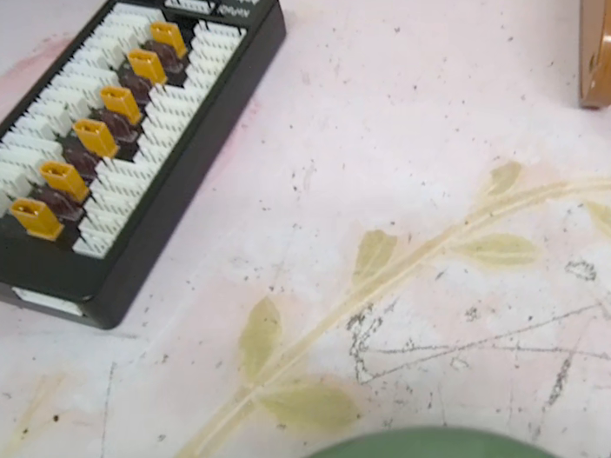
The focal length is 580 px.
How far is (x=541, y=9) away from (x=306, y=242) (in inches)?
6.13

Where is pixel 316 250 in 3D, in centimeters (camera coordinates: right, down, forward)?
(0.6, 0.7, 20.4)

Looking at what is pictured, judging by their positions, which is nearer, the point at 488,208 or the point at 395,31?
the point at 488,208

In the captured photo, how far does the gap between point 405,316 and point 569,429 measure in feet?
0.195

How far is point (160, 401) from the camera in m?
0.183

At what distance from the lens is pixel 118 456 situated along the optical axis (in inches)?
6.96

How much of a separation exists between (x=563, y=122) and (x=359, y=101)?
0.271 ft

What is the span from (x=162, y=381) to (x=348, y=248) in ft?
0.225

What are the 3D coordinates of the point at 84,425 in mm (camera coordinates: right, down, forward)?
(-60, 53, 184)

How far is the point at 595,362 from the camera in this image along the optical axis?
6.46 inches

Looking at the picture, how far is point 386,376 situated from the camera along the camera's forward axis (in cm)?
17.5

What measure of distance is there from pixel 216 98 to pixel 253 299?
0.237 ft

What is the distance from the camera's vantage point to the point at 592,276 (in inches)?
7.08

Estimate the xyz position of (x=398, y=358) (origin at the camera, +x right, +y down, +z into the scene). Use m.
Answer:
(0.030, 0.037, 0.177)

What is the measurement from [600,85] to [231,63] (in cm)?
13.8

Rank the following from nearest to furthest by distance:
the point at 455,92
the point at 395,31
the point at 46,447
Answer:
the point at 46,447 → the point at 455,92 → the point at 395,31

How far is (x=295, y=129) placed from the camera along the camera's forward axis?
238 mm

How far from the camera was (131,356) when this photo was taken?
194 millimetres

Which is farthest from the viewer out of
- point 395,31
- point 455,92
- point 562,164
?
point 395,31

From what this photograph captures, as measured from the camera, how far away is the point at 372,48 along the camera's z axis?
258 millimetres

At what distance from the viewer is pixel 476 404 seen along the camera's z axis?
164 millimetres

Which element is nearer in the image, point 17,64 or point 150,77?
point 150,77

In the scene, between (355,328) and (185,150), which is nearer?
(355,328)
